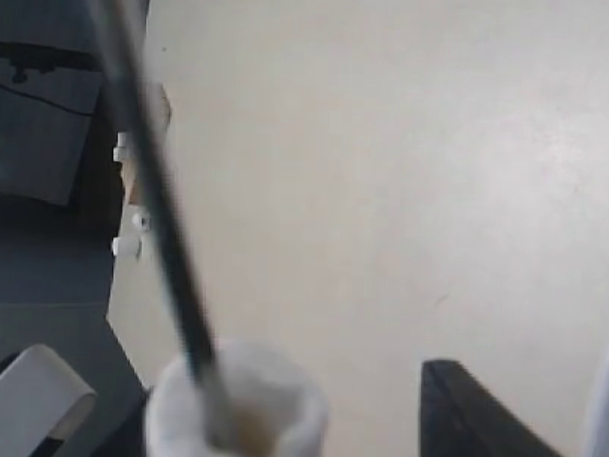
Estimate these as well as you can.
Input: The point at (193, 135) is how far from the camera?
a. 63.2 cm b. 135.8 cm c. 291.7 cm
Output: a
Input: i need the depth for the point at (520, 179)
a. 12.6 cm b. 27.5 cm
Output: b
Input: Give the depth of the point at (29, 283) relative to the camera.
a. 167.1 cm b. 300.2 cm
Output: a
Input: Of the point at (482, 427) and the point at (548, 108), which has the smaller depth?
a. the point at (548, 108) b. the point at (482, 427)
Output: b
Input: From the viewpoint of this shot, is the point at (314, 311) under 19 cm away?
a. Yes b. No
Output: b
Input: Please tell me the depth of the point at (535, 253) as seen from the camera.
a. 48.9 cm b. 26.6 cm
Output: b
